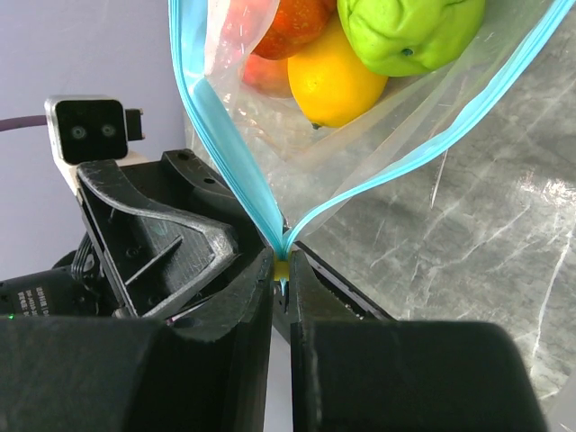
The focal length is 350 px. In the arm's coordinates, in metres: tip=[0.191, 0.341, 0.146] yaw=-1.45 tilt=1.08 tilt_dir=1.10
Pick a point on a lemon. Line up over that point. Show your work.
Lemon: at (335, 89)
Spot straight below the gripper: (469, 202)
Gap right in the picture ≈ -0.059 m
Gap up in the picture ≈ 0.066 m
Picture right, in the arm's axes = (cos(yaw), sin(yaw)) = (cos(-1.45), sin(-1.45)) = (0.121, -0.993)
Picture up, in the arm's axes = (-sin(yaw), cos(yaw)) = (0.993, 0.121)
Move = gap right * picture right + gap up * picture up = -0.059 * (0.121, -0.993) + 0.066 * (0.993, 0.121) = (0.058, 0.067) m
Goal = tip + move = (0.191, 0.341) + (0.058, 0.067) = (0.249, 0.408) m
Length of the move = sqrt(0.058^2 + 0.067^2) = 0.089 m
Lined up to begin with (within 0.02 m)? 0.089 >= 0.02, so no
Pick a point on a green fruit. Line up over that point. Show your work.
Green fruit: at (402, 38)
Spot straight below the gripper: (469, 202)
Gap right in the picture ≈ -0.002 m
Gap up in the picture ≈ 0.088 m
Picture right, in the arm's axes = (cos(yaw), sin(yaw)) = (cos(-1.45), sin(-1.45)) = (0.121, -0.993)
Picture up, in the arm's axes = (-sin(yaw), cos(yaw)) = (0.993, 0.121)
Move = gap right * picture right + gap up * picture up = -0.002 * (0.121, -0.993) + 0.088 * (0.993, 0.121) = (0.087, 0.013) m
Goal = tip + move = (0.191, 0.341) + (0.087, 0.013) = (0.278, 0.354) m
Length of the move = sqrt(0.087^2 + 0.013^2) = 0.088 m
Lined up to begin with (within 0.02 m)? 0.088 >= 0.02, so no
